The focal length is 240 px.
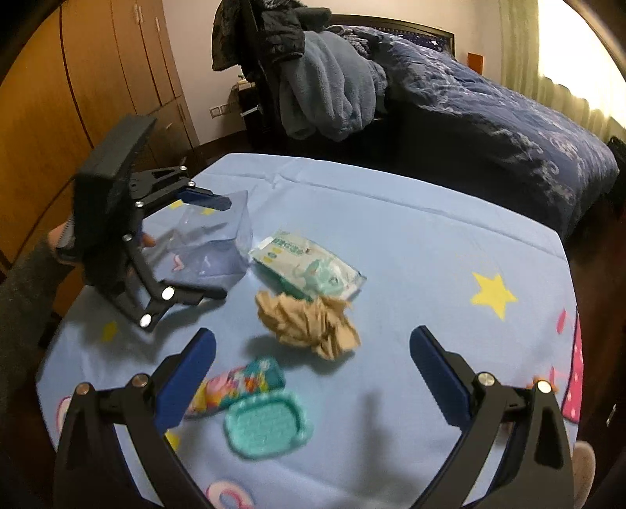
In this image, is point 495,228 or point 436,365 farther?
point 495,228

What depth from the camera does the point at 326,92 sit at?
50.1 centimetres

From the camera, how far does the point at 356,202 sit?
0.259 metres

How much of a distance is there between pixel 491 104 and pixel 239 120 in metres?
1.918

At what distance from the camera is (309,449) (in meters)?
0.111

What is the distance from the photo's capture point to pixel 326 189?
0.925 ft

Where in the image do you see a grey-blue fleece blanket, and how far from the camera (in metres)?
[333,98], 0.512 metres

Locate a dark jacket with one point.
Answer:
(266,23)

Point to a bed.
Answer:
(508, 114)

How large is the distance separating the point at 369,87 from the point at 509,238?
1.993 ft

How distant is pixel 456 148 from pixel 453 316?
1.710ft

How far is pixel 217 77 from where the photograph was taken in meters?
1.420

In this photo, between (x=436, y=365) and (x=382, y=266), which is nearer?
(x=436, y=365)

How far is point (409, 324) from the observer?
6.30 inches

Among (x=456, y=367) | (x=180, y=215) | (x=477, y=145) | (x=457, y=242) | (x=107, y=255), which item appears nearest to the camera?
(x=456, y=367)

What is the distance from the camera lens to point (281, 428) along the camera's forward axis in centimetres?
11.7

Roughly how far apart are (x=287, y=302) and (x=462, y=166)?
0.578m

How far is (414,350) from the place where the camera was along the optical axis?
108mm

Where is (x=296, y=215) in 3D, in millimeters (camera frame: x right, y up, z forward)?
(-19, 47, 253)

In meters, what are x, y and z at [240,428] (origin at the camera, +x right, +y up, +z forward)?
(-0.045, -0.102, 0.115)
